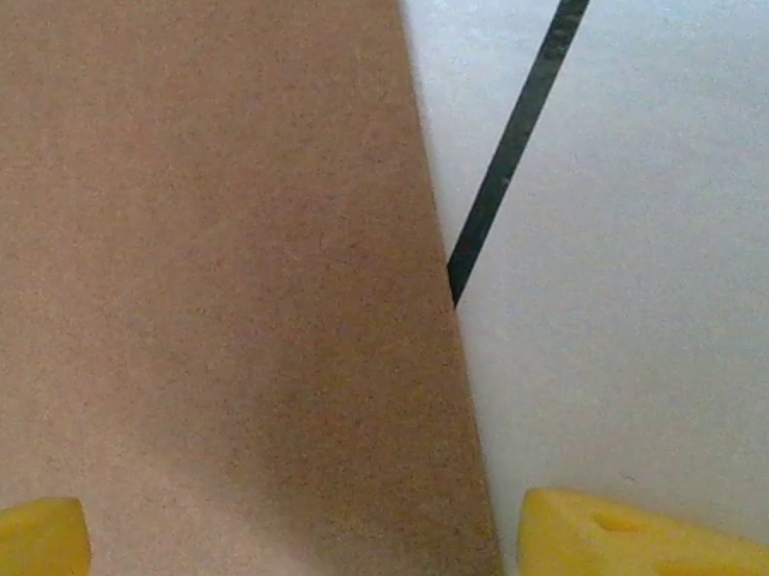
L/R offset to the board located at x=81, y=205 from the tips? 44 millimetres left.
